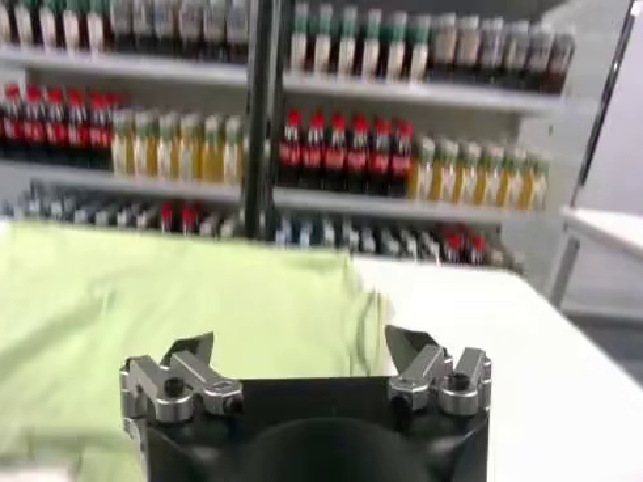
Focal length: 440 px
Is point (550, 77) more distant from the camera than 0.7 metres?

Yes.

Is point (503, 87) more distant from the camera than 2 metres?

No.

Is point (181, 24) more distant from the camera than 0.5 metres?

Yes.

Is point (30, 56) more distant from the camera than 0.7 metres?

Yes.

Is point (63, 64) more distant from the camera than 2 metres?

No.

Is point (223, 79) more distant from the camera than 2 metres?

No.

